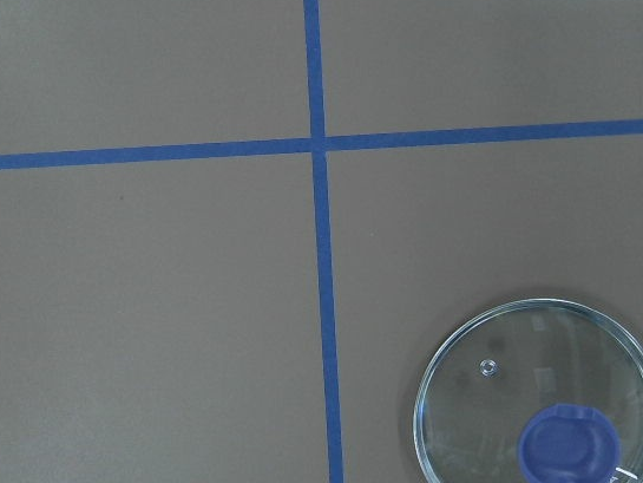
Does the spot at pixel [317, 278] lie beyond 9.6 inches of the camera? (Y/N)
Y
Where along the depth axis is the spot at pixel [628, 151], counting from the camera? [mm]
384
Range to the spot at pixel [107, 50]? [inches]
14.7
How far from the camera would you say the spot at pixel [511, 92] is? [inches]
15.0
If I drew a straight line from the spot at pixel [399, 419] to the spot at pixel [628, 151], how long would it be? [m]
0.245
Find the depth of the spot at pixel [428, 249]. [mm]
386
